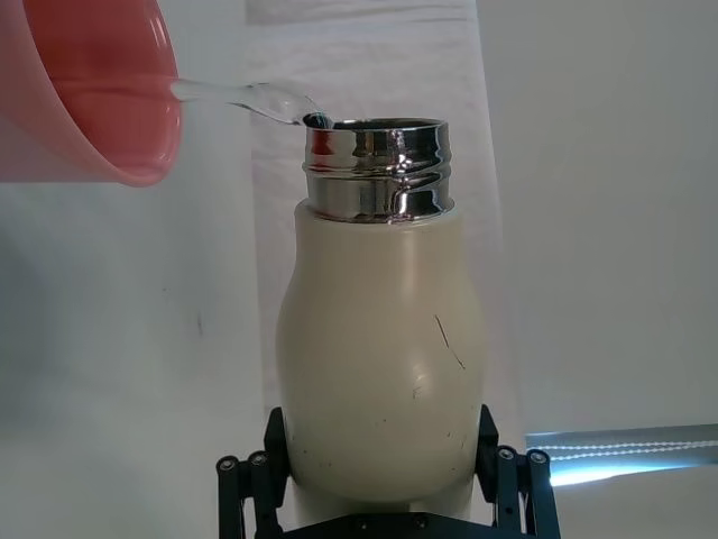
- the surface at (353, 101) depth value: 58.9 centimetres
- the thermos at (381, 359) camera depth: 12.2 centimetres
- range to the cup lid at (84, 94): 13.9 centimetres
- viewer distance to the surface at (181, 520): 28.6 centimetres
